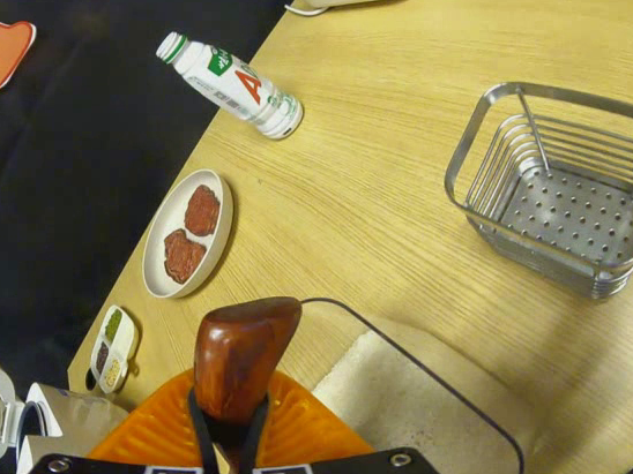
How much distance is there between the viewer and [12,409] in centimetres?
31.8

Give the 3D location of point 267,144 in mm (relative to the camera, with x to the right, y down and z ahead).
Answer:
(-61, -135, 462)

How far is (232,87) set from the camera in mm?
357

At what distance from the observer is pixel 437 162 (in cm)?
28.5

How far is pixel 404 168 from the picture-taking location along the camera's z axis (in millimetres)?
307

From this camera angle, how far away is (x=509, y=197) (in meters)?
0.216

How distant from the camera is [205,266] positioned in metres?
0.421

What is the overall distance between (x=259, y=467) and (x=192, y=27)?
2.435ft

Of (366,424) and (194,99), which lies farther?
(194,99)

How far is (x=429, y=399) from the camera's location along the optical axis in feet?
0.693

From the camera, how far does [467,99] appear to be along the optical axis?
276mm

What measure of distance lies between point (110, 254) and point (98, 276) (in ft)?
0.241

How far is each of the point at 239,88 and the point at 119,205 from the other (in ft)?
1.522

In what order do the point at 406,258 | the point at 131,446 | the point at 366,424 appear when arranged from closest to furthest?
the point at 131,446 < the point at 366,424 < the point at 406,258

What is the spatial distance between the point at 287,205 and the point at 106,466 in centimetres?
35.2

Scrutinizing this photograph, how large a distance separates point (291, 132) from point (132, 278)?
1.392 feet

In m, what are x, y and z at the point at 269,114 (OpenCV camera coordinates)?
(-0.049, -0.158, 0.400)

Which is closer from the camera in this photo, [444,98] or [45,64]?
[444,98]

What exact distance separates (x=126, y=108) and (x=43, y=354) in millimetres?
772

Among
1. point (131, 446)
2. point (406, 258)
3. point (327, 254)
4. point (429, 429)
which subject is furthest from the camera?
point (327, 254)

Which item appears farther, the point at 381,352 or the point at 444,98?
the point at 444,98

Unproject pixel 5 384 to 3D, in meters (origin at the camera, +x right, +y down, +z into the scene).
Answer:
(-0.381, 0.241, 0.319)

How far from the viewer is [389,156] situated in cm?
32.1
